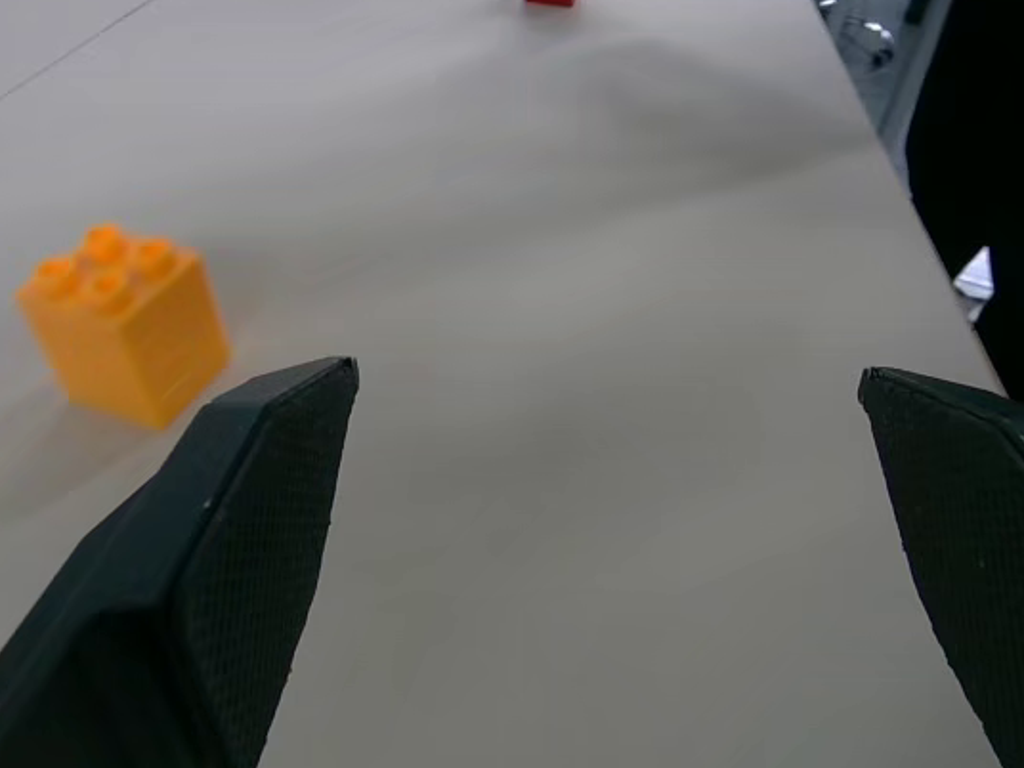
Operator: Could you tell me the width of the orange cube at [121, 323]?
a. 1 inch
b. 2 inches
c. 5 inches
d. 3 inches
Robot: b.
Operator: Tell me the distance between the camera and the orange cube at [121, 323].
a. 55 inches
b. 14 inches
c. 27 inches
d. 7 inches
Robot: d.
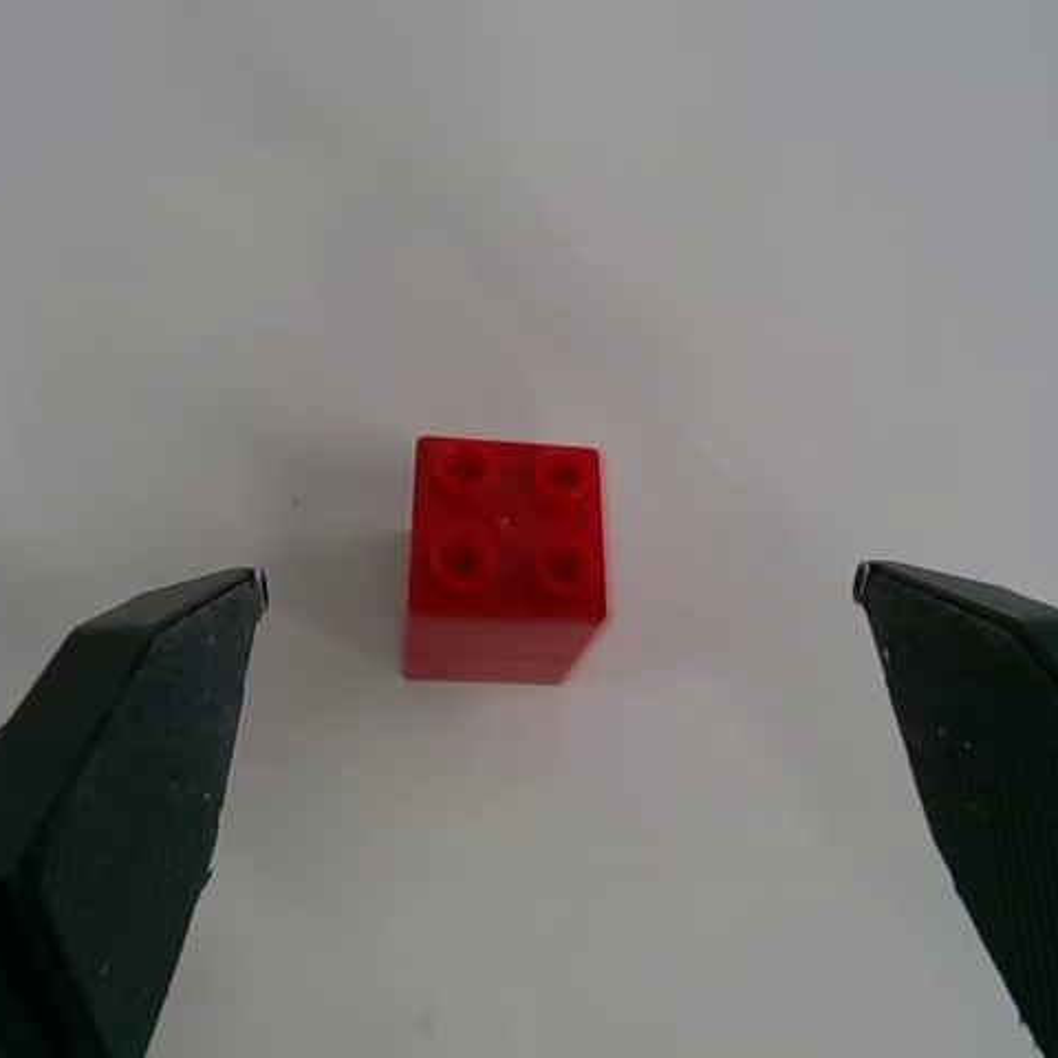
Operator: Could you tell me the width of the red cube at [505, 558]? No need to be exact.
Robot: 1 inch.
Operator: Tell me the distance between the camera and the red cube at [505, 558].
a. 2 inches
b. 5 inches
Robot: b.
